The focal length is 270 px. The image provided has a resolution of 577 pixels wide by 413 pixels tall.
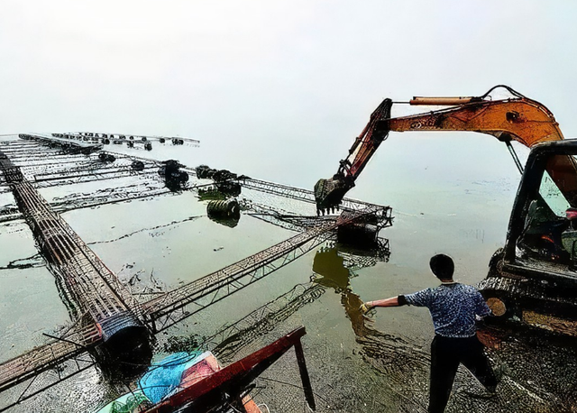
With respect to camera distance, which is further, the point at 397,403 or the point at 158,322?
the point at 158,322

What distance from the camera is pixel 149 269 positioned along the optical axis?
13219 millimetres

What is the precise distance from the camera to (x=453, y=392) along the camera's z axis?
5.81m

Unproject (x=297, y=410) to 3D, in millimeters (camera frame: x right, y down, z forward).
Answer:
(210, 4533, 6078)

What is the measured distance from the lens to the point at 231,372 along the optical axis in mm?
3520

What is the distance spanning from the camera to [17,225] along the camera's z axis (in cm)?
1802

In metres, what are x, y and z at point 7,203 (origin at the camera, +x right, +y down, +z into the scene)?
(-22.66, -0.25, 22.09)

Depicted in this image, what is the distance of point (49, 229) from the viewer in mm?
13422

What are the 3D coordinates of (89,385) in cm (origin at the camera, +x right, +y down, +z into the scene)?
(-502, 452, 691)

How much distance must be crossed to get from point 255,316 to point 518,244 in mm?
8121

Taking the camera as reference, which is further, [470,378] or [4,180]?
[4,180]

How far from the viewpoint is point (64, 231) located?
13.1m

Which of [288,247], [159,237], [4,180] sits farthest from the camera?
[4,180]

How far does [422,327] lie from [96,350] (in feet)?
31.2

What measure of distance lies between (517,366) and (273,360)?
631 cm

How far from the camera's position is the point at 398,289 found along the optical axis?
12.0 metres

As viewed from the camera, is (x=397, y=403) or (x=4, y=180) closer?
(x=397, y=403)

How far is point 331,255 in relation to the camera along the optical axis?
15.1 m

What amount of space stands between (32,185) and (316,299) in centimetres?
2773

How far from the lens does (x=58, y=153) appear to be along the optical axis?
46.8m

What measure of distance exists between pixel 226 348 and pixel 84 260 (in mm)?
6580

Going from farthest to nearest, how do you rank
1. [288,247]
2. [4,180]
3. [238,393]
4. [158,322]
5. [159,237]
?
1. [4,180]
2. [159,237]
3. [288,247]
4. [158,322]
5. [238,393]

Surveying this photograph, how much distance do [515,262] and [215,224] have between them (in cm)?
1710
